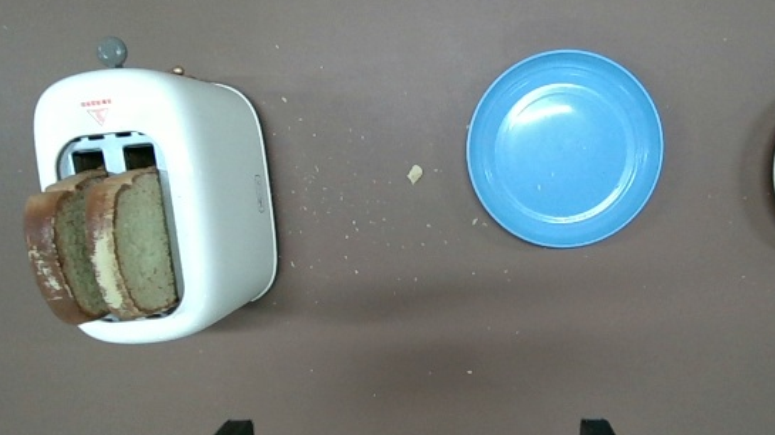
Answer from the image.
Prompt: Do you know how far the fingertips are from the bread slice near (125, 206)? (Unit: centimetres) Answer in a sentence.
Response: The bread slice near (125, 206) sits 32.1cm from the gripper's fingertips.

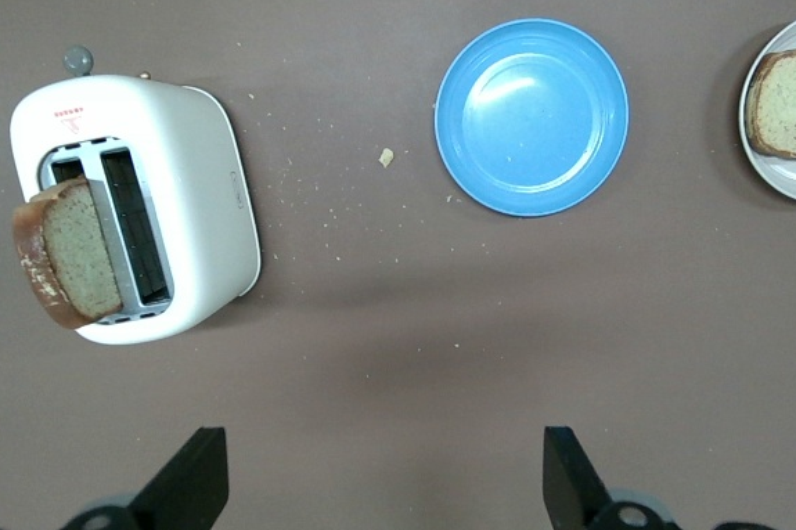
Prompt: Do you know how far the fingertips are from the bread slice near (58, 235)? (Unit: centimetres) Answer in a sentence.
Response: The bread slice near (58, 235) sits 33.8cm from the gripper's fingertips.

